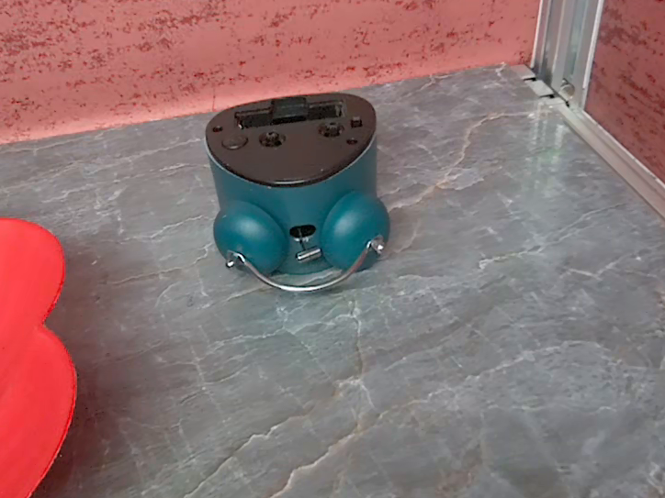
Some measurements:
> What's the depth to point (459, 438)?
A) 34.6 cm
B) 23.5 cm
B) 23.5 cm
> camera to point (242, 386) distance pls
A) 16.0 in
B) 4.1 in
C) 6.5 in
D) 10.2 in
D) 10.2 in
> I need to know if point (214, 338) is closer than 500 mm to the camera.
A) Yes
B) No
A) Yes
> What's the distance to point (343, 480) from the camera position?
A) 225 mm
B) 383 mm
A) 225 mm
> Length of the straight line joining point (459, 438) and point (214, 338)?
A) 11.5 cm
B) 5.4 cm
A) 11.5 cm
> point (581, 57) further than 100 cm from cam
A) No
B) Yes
A) No
